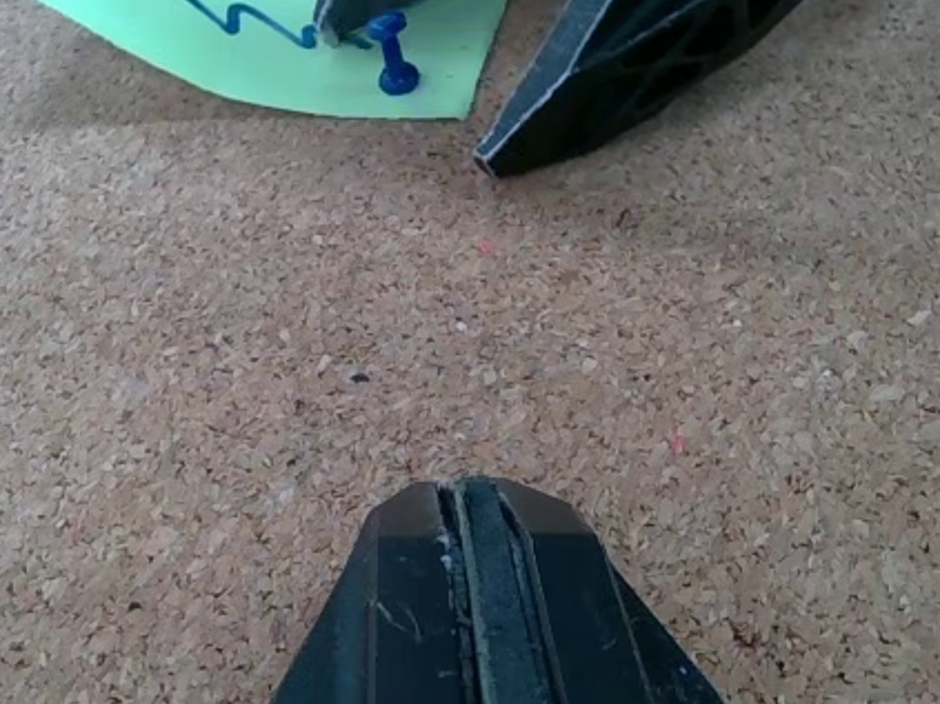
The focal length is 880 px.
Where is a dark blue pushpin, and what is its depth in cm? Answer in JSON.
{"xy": [398, 78], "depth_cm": 15.4}
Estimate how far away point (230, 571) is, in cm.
11.0
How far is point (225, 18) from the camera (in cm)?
16.9
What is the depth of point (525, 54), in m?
0.158
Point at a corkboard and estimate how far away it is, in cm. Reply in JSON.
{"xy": [54, 385], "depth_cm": 13.1}
